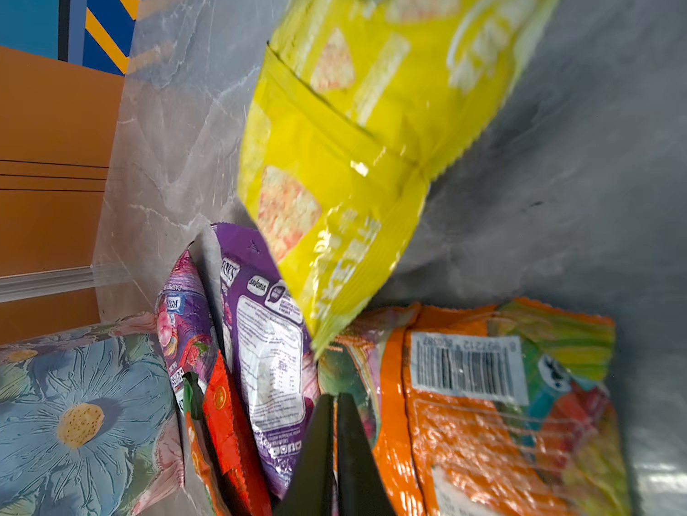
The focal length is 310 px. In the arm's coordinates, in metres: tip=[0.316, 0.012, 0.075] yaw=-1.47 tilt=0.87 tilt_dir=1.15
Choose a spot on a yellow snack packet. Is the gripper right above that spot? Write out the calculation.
Yellow snack packet: pixel (397, 54)
Going straight down, the gripper lands at: (387, 372)
Offset right in the picture ~ 0.017 m
Offset up in the picture ~ 0.095 m
Picture right, in the arm's axes = (cos(yaw), sin(yaw)) = (cos(-1.47), sin(-1.47)) = (0.101, -0.995)
Picture up, in the arm's axes = (-sin(yaw), cos(yaw)) = (0.995, 0.101)
Move = offset right * picture right + offset up * picture up = 0.017 * (0.101, -0.995) + 0.095 * (0.995, 0.101) = (0.096, -0.007) m
Goal = tip + move = (0.316, 0.012) + (0.096, -0.007) = (0.412, 0.005) m
Distance to move = sqrt(0.096**2 + (-0.007)**2) = 0.096 m
Lined up (within 0.02 m)? 0.096 >= 0.02, so no
